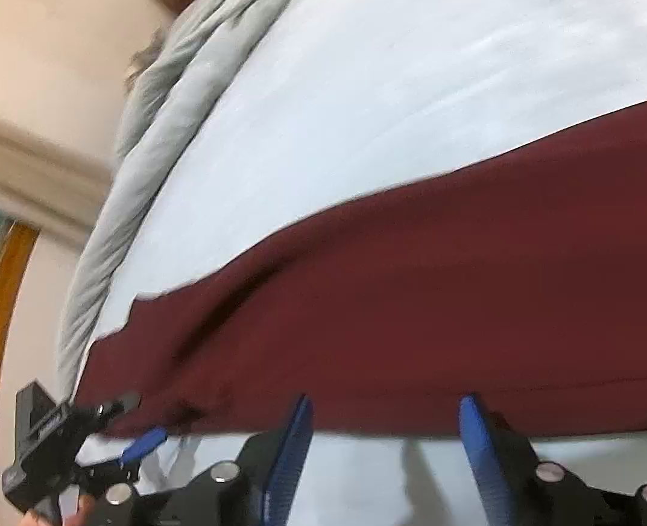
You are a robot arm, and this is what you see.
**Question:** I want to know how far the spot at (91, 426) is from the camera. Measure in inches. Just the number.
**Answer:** 10.3

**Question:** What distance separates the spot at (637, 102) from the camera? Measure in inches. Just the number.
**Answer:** 5.0

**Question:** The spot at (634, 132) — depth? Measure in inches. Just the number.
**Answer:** 4.9

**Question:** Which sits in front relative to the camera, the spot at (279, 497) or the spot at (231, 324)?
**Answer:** spot at (279, 497)

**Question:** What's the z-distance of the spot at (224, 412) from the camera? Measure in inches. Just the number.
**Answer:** 10.8

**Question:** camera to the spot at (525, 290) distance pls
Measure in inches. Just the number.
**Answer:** 5.6

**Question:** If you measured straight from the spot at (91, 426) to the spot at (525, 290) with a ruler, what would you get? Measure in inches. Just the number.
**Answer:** 13.8

